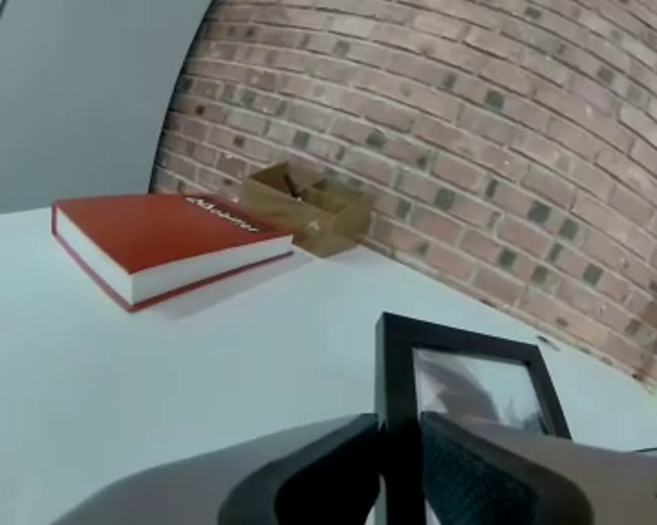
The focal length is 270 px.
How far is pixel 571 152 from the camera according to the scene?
40.0 centimetres

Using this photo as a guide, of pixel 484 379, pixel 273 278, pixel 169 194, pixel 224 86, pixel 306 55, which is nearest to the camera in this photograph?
pixel 484 379

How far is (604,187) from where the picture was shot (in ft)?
1.241

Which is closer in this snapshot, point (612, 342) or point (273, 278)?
point (273, 278)

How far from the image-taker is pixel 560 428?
95 mm

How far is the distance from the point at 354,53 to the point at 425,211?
0.393 meters

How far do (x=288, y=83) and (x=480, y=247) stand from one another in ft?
1.924

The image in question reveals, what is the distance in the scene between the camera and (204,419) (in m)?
0.138

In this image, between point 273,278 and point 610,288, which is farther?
point 610,288

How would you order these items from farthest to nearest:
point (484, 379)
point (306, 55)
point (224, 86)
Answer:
point (224, 86)
point (306, 55)
point (484, 379)

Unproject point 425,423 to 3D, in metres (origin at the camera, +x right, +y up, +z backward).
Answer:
(0.034, -0.061, -0.089)

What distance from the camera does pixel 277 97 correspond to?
63.9 centimetres

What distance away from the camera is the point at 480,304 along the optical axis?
51.2 cm

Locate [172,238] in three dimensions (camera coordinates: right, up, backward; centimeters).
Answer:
(-14.5, 2.3, -25.3)

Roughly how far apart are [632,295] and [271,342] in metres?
0.720

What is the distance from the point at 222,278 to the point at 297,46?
621 millimetres

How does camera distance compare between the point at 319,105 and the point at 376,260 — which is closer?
the point at 376,260

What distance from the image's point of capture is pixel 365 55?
1.769ft

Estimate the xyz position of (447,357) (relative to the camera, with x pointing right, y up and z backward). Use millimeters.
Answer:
(54, -45, -115)

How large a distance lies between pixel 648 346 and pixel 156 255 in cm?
91.8

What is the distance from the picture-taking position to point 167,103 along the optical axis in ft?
2.266

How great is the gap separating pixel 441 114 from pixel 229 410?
595mm

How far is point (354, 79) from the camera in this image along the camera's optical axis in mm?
559
